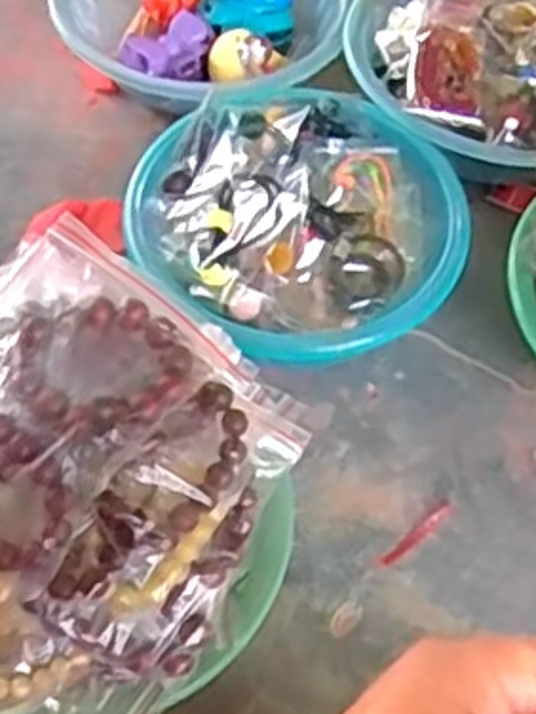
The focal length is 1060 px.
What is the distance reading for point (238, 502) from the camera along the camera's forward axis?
55.9 cm

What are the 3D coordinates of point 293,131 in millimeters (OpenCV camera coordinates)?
(17, -154, 725)

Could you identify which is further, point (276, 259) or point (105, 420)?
point (276, 259)

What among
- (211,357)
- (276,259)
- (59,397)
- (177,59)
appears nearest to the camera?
(59,397)

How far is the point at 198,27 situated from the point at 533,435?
1.349 feet

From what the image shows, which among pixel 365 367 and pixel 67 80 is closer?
pixel 365 367

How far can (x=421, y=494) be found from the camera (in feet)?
2.234

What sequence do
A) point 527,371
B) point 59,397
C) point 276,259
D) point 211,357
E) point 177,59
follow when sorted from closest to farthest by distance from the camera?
point 59,397 < point 211,357 < point 276,259 < point 527,371 < point 177,59

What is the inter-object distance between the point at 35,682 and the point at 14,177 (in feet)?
1.384

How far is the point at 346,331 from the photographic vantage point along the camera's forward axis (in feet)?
2.207

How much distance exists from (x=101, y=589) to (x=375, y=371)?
28.6 centimetres

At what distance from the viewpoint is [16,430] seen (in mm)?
497

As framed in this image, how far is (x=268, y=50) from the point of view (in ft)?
2.755

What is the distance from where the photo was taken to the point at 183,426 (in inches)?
21.29

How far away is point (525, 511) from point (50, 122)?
18.57 inches

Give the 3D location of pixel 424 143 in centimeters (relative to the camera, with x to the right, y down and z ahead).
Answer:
(10.9, -14.9, 74.2)

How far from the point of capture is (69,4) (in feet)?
2.731

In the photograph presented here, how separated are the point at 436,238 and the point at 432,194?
0.033 metres

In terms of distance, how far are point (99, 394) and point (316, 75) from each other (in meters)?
0.401

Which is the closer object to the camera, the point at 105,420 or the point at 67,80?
the point at 105,420

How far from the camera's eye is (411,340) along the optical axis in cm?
74.6

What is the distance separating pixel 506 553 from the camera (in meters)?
0.663

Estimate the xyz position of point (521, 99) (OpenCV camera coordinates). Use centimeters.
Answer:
(18.1, -18.4, 76.6)
